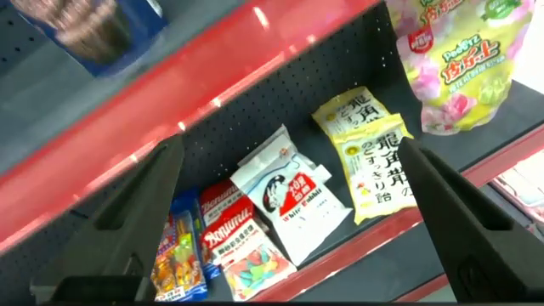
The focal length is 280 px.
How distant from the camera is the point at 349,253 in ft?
1.563

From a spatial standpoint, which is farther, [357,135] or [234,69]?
[357,135]

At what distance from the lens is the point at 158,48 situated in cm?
17.0

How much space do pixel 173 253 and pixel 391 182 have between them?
43.5 cm

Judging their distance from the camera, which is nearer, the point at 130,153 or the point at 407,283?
the point at 130,153

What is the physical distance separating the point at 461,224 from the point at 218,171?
59.6 centimetres

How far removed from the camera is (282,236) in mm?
500

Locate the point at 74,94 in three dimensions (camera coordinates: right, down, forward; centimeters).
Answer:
(-13.5, -4.6, 19.0)

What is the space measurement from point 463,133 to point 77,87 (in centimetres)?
55.1

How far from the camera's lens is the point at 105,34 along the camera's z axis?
0.156 meters

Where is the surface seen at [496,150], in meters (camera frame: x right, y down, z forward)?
(0.361, -0.017, 0.451)

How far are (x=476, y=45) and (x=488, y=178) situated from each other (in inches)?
8.40

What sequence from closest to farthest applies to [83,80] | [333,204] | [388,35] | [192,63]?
[192,63] < [83,80] < [333,204] < [388,35]

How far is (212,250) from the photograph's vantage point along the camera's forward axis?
52.7 centimetres

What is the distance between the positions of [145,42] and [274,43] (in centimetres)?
7.8

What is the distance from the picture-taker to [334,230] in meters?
0.483

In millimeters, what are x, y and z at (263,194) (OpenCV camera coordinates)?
(-17, 63, 533)

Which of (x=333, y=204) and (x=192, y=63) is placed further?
(x=333, y=204)

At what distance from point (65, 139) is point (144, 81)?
0.063 metres

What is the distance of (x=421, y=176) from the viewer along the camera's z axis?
10.9cm

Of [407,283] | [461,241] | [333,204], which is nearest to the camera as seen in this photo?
[461,241]

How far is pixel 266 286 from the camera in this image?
48.4 centimetres

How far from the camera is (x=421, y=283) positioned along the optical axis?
0.730m
